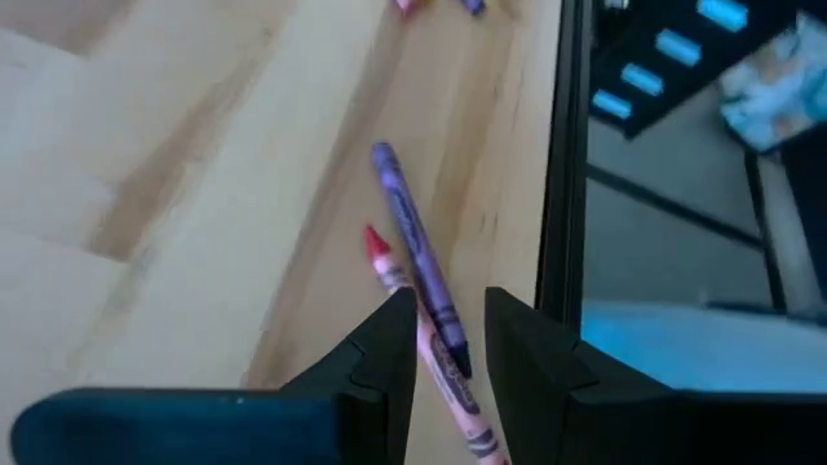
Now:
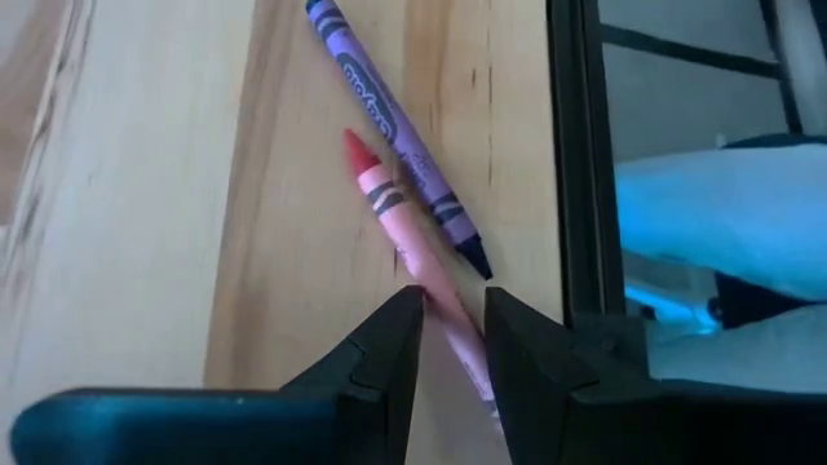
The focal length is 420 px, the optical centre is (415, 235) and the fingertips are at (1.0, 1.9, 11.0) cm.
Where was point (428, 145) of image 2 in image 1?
[440, 265]
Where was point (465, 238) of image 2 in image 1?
[456, 341]
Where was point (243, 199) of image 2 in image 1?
[294, 278]
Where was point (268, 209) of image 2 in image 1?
[310, 289]
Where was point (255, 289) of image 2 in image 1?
[286, 351]
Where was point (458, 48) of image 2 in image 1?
[476, 194]
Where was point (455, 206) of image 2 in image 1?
[453, 315]
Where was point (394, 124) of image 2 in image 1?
[419, 244]
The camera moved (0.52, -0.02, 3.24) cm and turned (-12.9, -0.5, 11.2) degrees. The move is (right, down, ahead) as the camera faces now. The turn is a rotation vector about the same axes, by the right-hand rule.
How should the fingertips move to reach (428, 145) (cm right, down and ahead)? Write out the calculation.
Match in image 1: (440, 265)
Lens distortion: small
Without the rotation = (440, 265) rotated by (12.9, 0.5, -11.2) degrees = (440, 165)
Parallax in y = 165 - 145 = 20 px
Pixels from centre = 165 - 235 = -70 px
Depth = (focal length · move down - pixels from centre · move ahead) / parallax = (420 · (-0.02) - (-70) · 3.24) / 20 = (-8.4 - (-226.8)) / 20 = 218.4 / 20 = 10.9 cm
Right of the camera = (x - centre x) · depth / focal length = (428 - 415) · 10.9 / 420 = 0.3 cm
Down from the camera = (y - centre y) · depth / focal length = (145 - 235) · 10.9 / 420 = -2.3 cm
From the fingertips = (right, down, depth) - fingertips = (0.3, -2.3, 10.9) - (1.0, 1.9, 11.0) = (-0.7, -4.2, -0.1) cm
Is that point where the fingertips would close? no
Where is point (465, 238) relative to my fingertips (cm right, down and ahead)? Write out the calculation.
Match in image 1: (456, 341)
Lens distortion: small
Without the rotation = (456, 341) rotated by (12.9, 0.5, -11.2) degrees = (469, 235)
Parallax in x = 469 - 465 = 4 px, too small to triangulate
Estimated depth ≈ 10.8 cm
Right of the camera = (x - centre x) · depth / focal length = (465 - 415) · 10.8 / 420 = 1.3 cm
Down from the camera = (y - centre y) · depth / focal length = (238 - 235) · 10.8 / 420 = 0.1 cm
From the fingertips = (right, down, depth) - fingertips = (1.3, 0.1, 10.8) - (1.0, 1.9, 11.0) = (0.3, -1.8, -0.2) cm
Is that point where the fingertips would close? maybe
